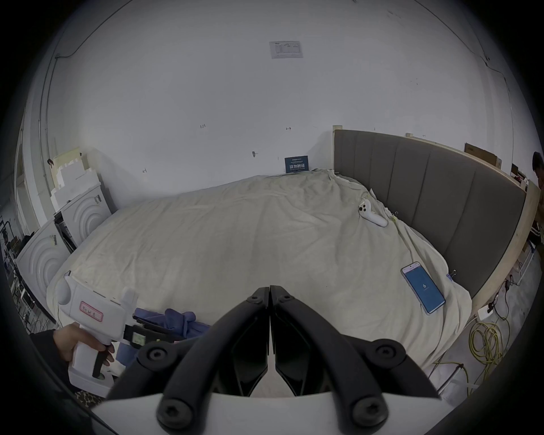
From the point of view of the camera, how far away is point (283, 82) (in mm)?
859

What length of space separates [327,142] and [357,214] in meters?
0.79

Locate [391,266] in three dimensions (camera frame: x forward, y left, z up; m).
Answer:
(0.337, -0.313, -0.129)

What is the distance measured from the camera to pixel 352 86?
2.812 feet

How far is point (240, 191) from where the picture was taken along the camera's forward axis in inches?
35.62

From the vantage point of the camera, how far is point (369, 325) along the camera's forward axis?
0.788 feet

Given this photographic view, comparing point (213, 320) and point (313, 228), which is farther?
point (313, 228)

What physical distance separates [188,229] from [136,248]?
27.2 cm

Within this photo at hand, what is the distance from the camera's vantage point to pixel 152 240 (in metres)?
0.58

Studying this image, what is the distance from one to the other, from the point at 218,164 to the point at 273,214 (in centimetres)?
74.3

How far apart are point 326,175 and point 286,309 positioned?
0.99 meters

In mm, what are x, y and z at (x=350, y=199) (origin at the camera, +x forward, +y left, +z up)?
(648, -340, 82)

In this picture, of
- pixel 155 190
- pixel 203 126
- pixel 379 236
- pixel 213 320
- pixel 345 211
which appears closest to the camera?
pixel 213 320

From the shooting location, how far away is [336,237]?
1.534ft

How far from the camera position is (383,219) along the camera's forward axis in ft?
1.55

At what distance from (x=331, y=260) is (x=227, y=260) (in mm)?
299

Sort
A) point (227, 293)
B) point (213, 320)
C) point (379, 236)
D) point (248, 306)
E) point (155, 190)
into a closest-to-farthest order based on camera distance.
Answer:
1. point (248, 306)
2. point (213, 320)
3. point (227, 293)
4. point (379, 236)
5. point (155, 190)

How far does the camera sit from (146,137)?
0.94 meters

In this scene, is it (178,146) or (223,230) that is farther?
(178,146)

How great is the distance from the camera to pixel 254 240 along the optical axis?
52.1 centimetres

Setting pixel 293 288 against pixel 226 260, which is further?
pixel 226 260

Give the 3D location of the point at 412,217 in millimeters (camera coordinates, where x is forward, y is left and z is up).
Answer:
(401, -462, 1)

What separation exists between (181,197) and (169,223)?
401 mm
